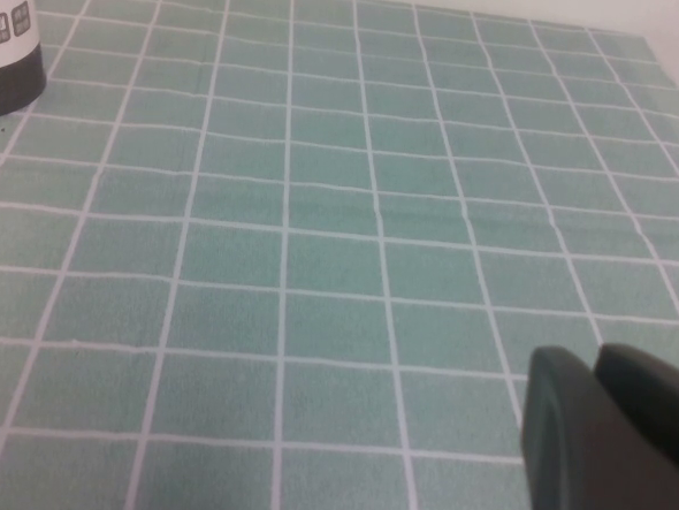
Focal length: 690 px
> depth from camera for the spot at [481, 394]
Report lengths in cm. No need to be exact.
Around 32 cm.
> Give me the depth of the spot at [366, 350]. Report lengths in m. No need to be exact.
Around 0.32 m.
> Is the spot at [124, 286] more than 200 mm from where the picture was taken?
Yes
